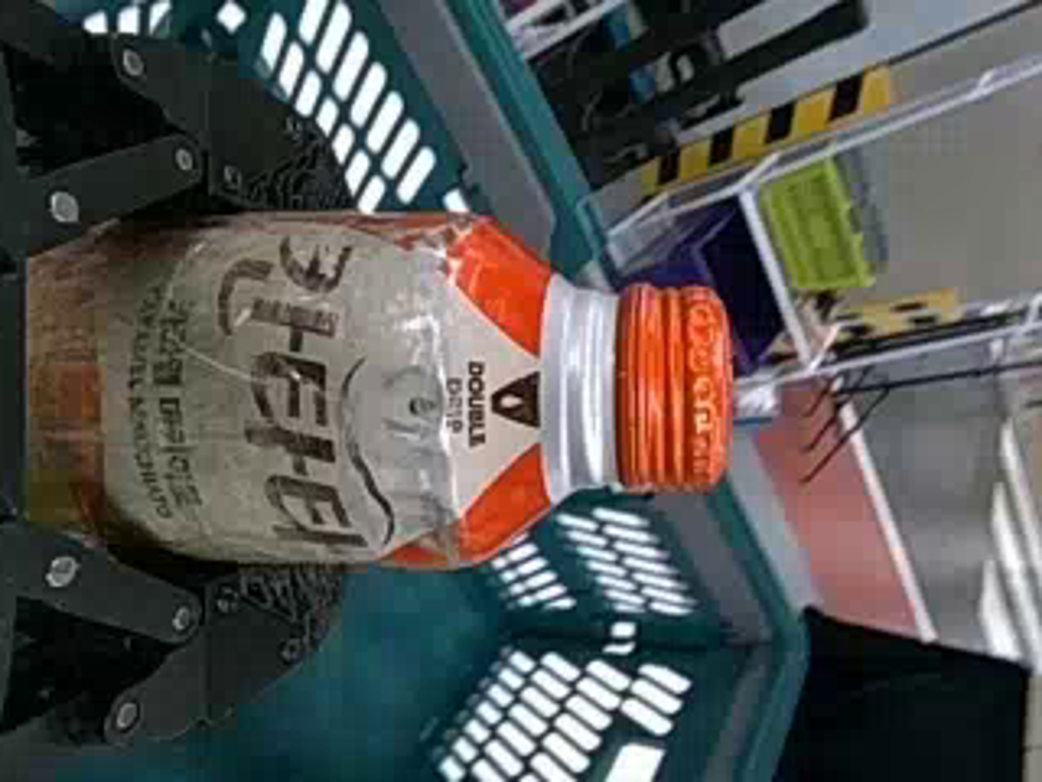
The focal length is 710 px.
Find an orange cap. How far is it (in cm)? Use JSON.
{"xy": [675, 421], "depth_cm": 12.5}
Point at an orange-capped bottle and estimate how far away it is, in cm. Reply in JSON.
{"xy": [333, 389], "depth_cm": 11.6}
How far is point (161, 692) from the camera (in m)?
0.117
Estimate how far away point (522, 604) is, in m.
0.521
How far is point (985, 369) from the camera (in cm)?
277.6
